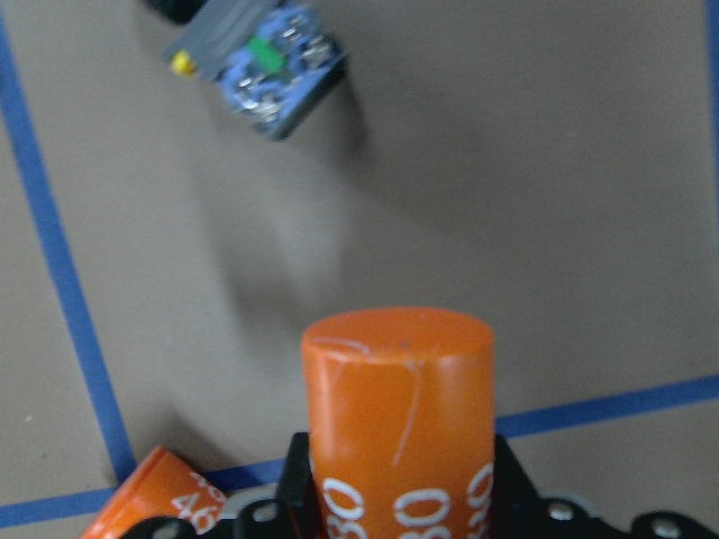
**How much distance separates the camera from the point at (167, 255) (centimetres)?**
19.2 centimetres.

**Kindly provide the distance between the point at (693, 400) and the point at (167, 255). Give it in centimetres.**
20.4 centimetres.

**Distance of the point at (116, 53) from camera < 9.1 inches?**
Yes.

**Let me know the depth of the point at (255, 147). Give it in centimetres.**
18.4 centimetres.

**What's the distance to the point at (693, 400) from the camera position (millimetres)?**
195 millimetres.

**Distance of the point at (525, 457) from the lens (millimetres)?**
201 millimetres.

